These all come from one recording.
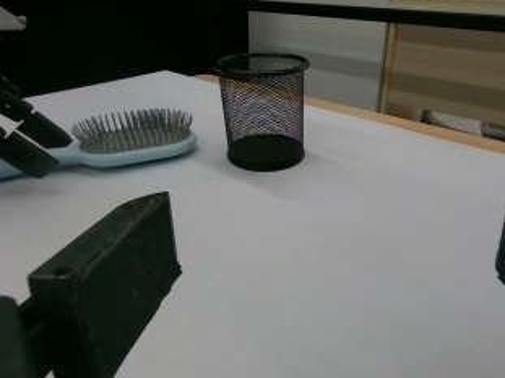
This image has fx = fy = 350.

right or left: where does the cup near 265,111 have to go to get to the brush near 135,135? left
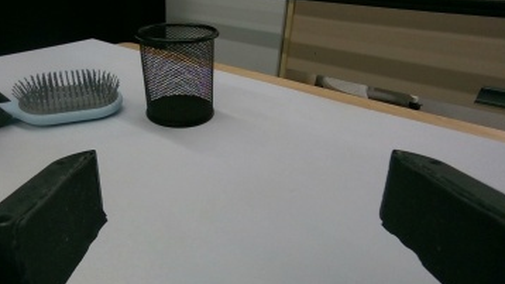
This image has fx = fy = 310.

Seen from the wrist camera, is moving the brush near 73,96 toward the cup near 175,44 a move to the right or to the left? right
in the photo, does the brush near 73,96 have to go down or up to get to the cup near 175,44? up
